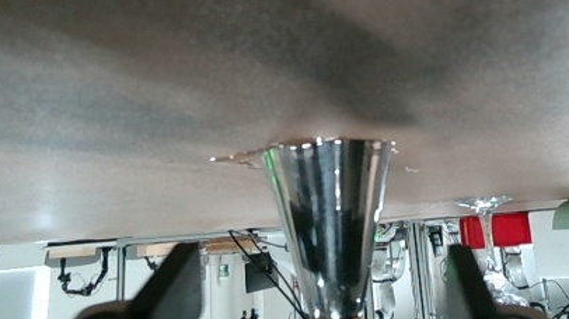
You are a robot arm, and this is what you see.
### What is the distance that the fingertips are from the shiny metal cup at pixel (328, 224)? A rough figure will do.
3 cm

